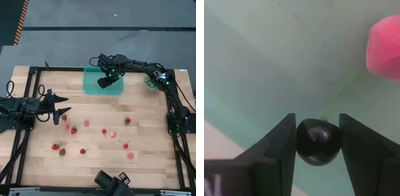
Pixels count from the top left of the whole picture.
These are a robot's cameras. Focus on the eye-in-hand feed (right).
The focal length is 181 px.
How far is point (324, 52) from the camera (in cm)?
11.5
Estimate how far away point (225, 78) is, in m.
0.13
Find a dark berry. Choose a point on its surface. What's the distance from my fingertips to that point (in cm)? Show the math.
Where the fingertips would meet: at (318, 127), depth ≈ 10.9 cm
Dark berry: at (316, 141), depth ≈ 9.2 cm
Ahead = object depth - fingertip depth = 9.2 - 10.9 = -1.7 cm
Right of the fingertips ≈ -0.3 cm
Down from the fingertips ≈ 0.4 cm
Total distance = √(ahead² + right² + down²) = √((-1.7)² + (-0.3)² + 0.4²) = 1.8 cm
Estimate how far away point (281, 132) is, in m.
0.08
